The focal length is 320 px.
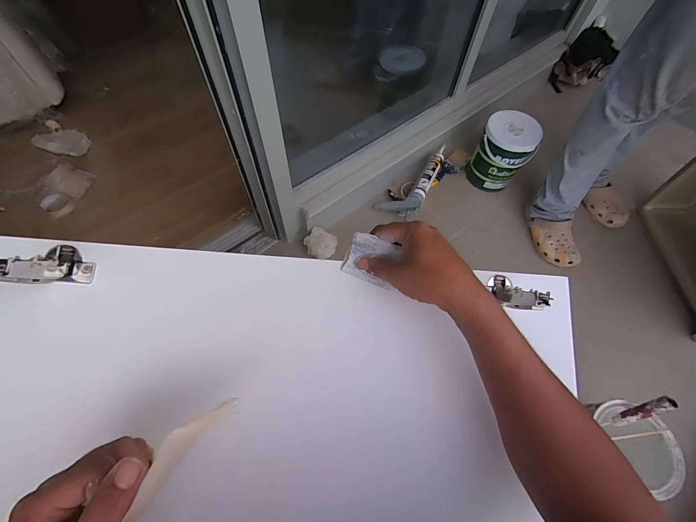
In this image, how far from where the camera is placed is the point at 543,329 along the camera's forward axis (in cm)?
43.9

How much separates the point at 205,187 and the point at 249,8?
0.711 m

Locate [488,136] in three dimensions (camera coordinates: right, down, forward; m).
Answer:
(0.455, -0.405, 1.028)

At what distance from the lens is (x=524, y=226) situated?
107.7 cm

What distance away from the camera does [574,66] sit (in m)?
1.381

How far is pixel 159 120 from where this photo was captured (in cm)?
123.2

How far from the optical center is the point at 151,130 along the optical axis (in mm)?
1215

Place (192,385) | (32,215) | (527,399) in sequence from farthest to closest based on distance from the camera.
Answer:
(32,215)
(192,385)
(527,399)

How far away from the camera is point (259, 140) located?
2.231 feet

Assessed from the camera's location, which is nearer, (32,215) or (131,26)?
(32,215)

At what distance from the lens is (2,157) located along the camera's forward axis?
1.060 meters

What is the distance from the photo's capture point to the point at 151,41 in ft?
4.323

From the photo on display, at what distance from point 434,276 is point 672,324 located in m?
1.086

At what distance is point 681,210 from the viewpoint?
1.142 meters

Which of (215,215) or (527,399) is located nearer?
(527,399)

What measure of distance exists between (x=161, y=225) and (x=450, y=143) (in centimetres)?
106.2

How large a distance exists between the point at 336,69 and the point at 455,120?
22.33 inches

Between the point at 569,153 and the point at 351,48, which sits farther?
the point at 351,48

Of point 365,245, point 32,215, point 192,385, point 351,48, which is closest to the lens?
point 365,245

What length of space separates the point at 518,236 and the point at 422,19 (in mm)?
954

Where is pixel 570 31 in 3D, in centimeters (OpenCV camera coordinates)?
(94.3, -97.5, 134.4)

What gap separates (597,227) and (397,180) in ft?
2.328

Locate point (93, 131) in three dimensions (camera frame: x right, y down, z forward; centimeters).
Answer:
(-95.2, -48.4, 118.3)
